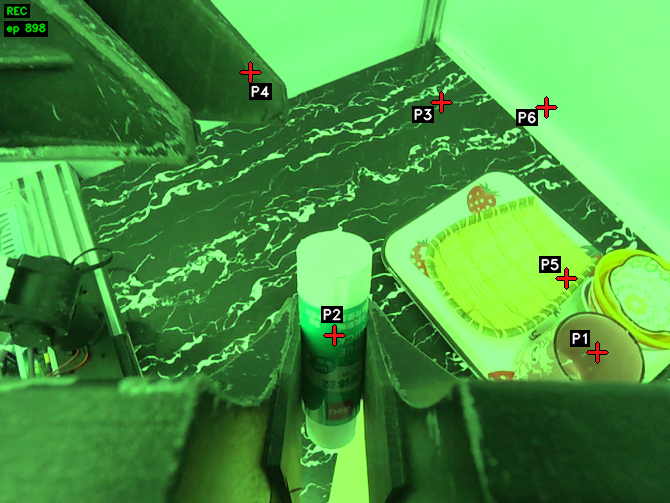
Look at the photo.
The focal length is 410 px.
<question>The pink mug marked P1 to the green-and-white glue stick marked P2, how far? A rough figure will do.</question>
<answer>~41cm</answer>
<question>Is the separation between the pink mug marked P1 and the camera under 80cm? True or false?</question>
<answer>true</answer>
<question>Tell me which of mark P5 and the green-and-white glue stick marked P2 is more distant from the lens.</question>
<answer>mark P5</answer>
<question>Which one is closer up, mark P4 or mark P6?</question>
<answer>mark P4</answer>
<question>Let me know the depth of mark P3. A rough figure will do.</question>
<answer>~73cm</answer>
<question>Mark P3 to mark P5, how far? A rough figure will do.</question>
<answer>~38cm</answer>
